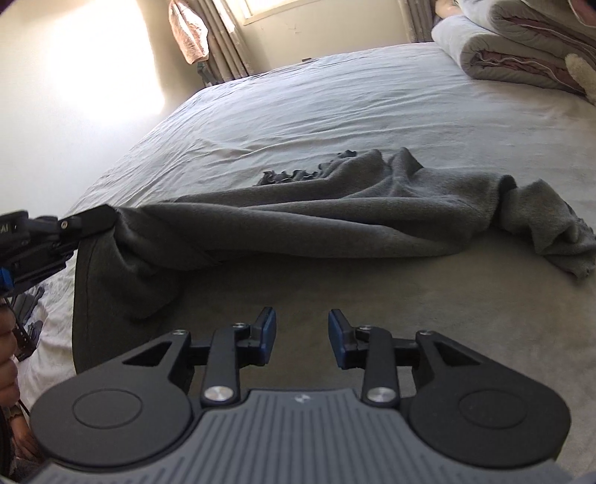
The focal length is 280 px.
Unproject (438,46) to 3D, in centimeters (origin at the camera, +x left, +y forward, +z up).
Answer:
(-60.5, 86.1, 88.0)

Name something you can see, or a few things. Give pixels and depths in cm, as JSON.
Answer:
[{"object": "bed", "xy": [335, 97], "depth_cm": 60.1}, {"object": "dark grey fleecy garment", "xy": [335, 216], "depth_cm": 23.7}]

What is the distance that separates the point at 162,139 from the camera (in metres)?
0.953

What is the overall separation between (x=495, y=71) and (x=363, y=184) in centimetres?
55.9

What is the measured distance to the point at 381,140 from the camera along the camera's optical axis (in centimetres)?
38.4

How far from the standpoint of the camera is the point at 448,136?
341 mm

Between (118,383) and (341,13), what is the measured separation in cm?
260.5

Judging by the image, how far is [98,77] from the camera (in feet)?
4.218

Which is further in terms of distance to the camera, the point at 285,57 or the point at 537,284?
the point at 285,57

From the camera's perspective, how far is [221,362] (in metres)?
0.070

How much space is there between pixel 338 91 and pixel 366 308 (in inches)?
24.52

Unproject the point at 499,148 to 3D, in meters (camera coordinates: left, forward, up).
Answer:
(-0.270, 0.287, 0.134)

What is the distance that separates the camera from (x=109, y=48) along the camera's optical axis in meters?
1.296

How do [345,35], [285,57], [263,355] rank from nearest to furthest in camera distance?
1. [263,355]
2. [345,35]
3. [285,57]

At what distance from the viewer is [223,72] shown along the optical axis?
2149mm

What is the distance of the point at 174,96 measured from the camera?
202.2 cm

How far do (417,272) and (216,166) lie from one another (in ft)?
1.412

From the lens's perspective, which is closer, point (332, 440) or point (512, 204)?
point (332, 440)
